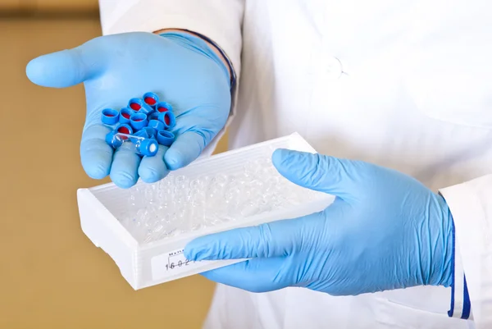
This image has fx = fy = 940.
<question>What's the distance to the white plastic tray from the camera position?
[A] 624 millimetres
[B] 1275 millimetres</question>
<answer>[A]</answer>
<question>How much is the distance from the blue nitrile glove at <339, 234> to the white plastic tray at <170, 249>?
[A] 73 millimetres
[B] 113 millimetres</question>
<answer>[B]</answer>
<question>The pile of caps in palm is how far from the camera?
[A] 678 millimetres
[B] 1268 millimetres
[C] 363 millimetres</question>
<answer>[A]</answer>
<question>the depth at the blue nitrile glove at <339, 234>?
[A] 628 millimetres
[B] 1338 millimetres</question>
<answer>[A]</answer>
<question>How far apart are the surface at <431, 58> and the pile of caps in palm at <141, 125> in real space, point to point?
[A] 338 millimetres
[B] 213 millimetres</question>
<answer>[B]</answer>
<question>The surface at <384, 37> — depth?
[A] 690 millimetres
[B] 1369 millimetres
[C] 348 millimetres
[D] 176 millimetres</question>
<answer>[A]</answer>
